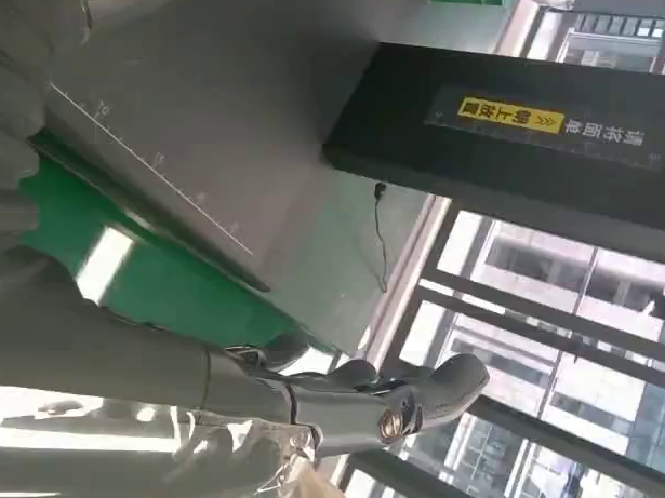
Input: Give me the depth of the belt at column 191, row 150.
a) 23 cm b) 35 cm
Output: b
Input: please estimate depth for the surface at column 616, row 110
a) 59 cm b) 40 cm
Output: b
Input: Looking at this photo, what's the depth of the surface at column 244, row 136?
a) 40 cm b) 23 cm
Output: a
Input: Judging from the image, how far is the surface at column 511, row 161 from the belt at column 191, row 150?
a) 45 cm b) 28 cm c) 73 cm d) 17 cm
Output: b
Input: What's the distance from my viewpoint to the surface at column 176, row 226?
a) 69 cm b) 125 cm c) 21 cm d) 38 cm
Output: d
Input: Check whether the distance from the camera to the surface at column 143, row 92 is below 50 cm.
a) Yes b) No
Output: a
